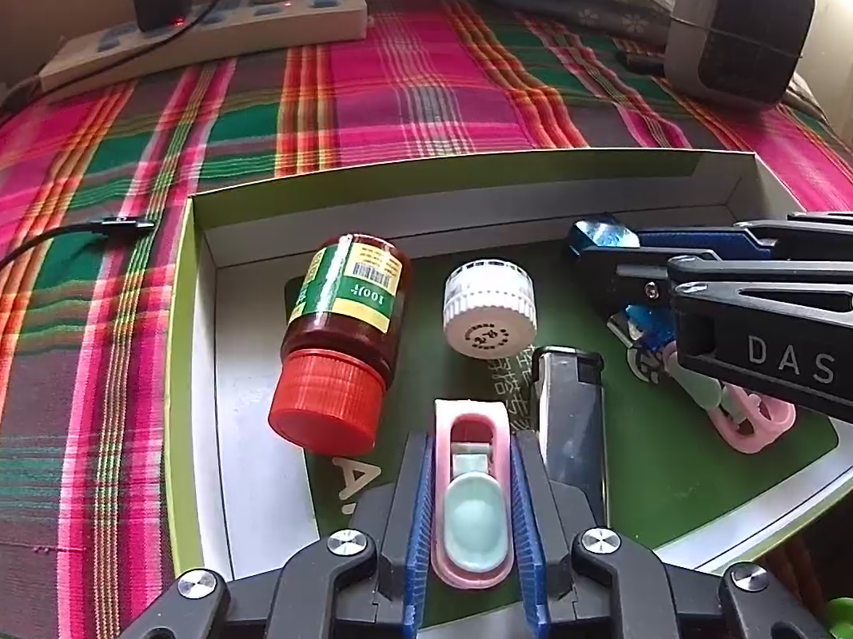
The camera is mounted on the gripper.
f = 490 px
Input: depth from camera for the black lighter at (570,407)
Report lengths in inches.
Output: 5.3 in.
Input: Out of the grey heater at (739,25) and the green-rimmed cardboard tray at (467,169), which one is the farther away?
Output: The grey heater.
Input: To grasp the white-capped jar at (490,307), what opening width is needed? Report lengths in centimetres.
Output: 2.6 cm.
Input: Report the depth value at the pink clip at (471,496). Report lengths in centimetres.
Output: 10.5 cm.
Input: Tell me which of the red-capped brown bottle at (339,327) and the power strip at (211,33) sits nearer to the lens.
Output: The red-capped brown bottle.
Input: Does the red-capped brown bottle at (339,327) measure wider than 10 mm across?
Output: Yes.
